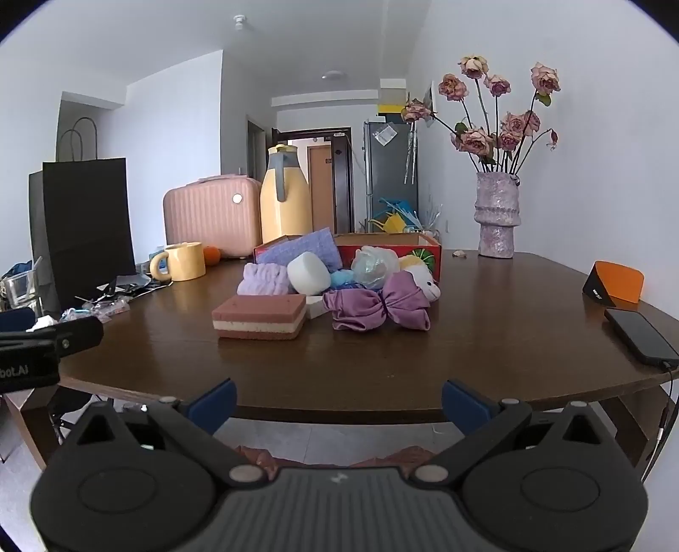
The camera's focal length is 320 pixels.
(1) Which lies at the greater depth: the red cardboard box at pixel column 429, row 249 or the surface at column 208, row 436? Answer in a sentence.
Solution: Between the red cardboard box at pixel column 429, row 249 and the surface at column 208, row 436, the object deeper in the scene is the red cardboard box at pixel column 429, row 249.
(2) What's the depth to the pink layered sponge at pixel column 260, row 316? Answer in a sentence.
Solution: Seen from the camera, the pink layered sponge at pixel column 260, row 316 lies at a depth of 342 mm.
(3) How far is the white sponge block at pixel column 309, row 273 from me, looking through this camera? Answer in a sentence.
Solution: Seen from the camera, the white sponge block at pixel column 309, row 273 lies at a depth of 428 mm.
